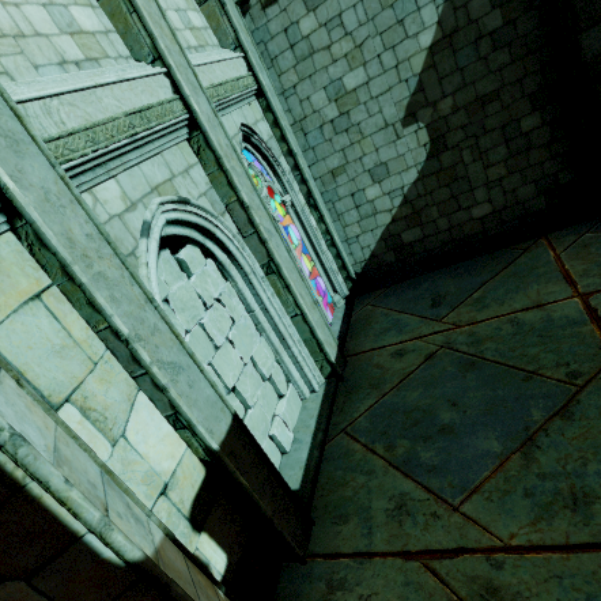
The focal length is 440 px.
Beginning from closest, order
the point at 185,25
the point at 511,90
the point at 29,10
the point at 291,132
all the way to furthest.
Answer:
the point at 29,10, the point at 185,25, the point at 511,90, the point at 291,132

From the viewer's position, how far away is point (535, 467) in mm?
4752

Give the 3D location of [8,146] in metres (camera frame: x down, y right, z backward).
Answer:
(-1.12, -2.17, -3.25)

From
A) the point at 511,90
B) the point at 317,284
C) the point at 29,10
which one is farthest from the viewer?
the point at 317,284

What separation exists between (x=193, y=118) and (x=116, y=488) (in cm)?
488

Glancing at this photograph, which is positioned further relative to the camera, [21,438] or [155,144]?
[155,144]

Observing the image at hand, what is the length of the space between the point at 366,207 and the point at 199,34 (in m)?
4.47

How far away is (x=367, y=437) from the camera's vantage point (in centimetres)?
627

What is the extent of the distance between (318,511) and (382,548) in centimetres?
106

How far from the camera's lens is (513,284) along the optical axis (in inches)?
313

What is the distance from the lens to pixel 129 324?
3714 mm

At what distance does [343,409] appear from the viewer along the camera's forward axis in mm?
7063

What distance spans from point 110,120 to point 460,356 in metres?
5.72

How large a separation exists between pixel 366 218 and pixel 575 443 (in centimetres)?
628

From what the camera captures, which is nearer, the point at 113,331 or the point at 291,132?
the point at 113,331

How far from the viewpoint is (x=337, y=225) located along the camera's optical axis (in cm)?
1009

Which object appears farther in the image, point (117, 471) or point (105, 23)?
point (105, 23)

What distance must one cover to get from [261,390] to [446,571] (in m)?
3.48

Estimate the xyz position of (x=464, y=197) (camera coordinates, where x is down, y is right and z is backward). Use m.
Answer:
(-1.99, 3.27, -9.24)

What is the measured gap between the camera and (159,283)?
5257 millimetres

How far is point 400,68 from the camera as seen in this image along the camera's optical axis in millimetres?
8591

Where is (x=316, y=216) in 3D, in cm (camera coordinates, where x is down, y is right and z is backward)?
(-176, 32, -980)

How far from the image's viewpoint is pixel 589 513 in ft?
13.5
